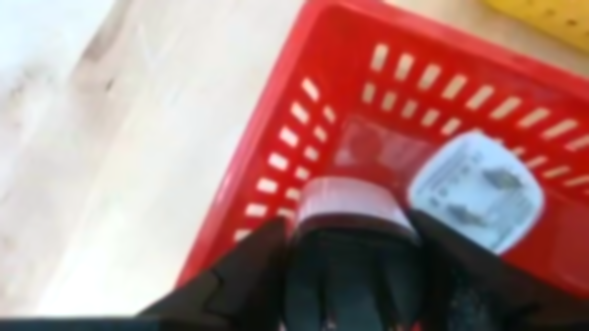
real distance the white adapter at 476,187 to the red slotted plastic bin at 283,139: 51 millimeters.
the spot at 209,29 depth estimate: 157 millimeters.
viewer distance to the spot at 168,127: 156 millimeters.
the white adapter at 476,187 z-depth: 104 millimeters.
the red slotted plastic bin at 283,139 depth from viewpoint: 108 millimeters.
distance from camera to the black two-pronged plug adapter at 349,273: 84 millimeters.
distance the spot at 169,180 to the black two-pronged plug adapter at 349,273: 92 millimeters.
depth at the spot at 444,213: 105 millimeters.
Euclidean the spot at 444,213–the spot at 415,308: 30 millimeters.
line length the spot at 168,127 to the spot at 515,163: 117 millimeters.
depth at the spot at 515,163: 104 millimeters.
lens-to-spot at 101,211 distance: 156 millimeters.
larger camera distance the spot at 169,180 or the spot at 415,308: The spot at 169,180.
